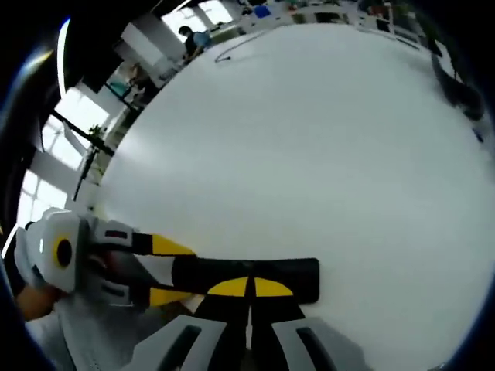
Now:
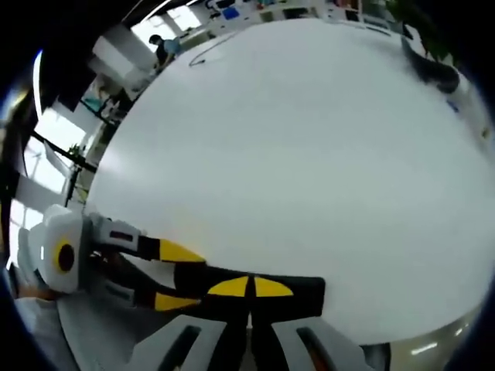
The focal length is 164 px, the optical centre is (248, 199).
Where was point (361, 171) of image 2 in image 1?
[372, 195]
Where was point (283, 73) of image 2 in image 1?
[306, 79]
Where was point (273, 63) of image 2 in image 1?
[297, 67]
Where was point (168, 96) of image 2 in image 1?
[190, 89]
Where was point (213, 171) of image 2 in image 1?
[221, 173]
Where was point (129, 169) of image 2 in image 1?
[144, 158]
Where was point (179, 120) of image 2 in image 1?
[197, 116]
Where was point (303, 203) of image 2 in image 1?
[304, 221]
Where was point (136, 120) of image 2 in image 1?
[157, 110]
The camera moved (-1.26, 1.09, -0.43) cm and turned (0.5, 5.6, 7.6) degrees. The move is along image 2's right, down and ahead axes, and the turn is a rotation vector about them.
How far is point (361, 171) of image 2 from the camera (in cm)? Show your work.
Same point in image 1: (372, 195)
Lens distortion: too large to triangulate
Depth ≈ 13.4 cm
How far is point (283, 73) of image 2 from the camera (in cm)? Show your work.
Same point in image 1: (306, 79)
Lens distortion: too large to triangulate
Depth ≈ 22.7 cm
